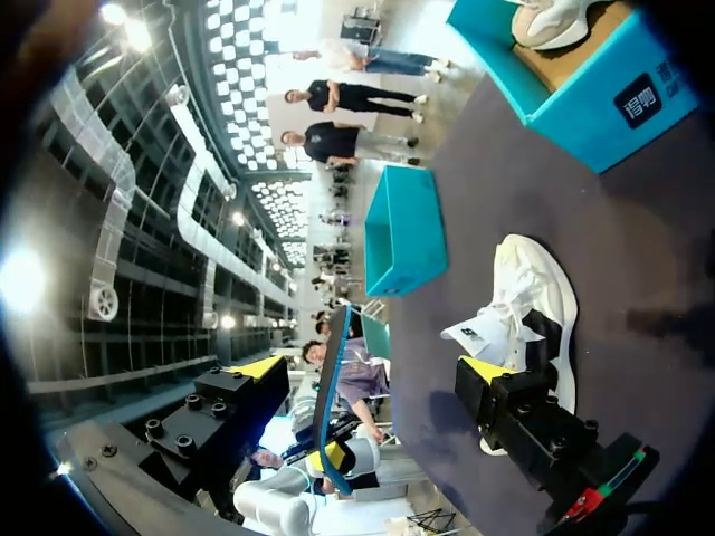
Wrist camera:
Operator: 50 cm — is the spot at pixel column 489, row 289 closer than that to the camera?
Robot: Yes.
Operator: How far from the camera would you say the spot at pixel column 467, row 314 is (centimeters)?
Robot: About 45.9 cm from the camera.
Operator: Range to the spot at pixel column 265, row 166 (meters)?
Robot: It's roughly 5.848 m from the lens.
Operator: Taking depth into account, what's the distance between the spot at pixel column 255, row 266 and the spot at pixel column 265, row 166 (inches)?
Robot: Best guess: 123.1 in.
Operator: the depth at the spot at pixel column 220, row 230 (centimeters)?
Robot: Close to 542.1 cm.
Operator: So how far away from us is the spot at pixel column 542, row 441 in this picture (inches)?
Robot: That's 1.5 in.
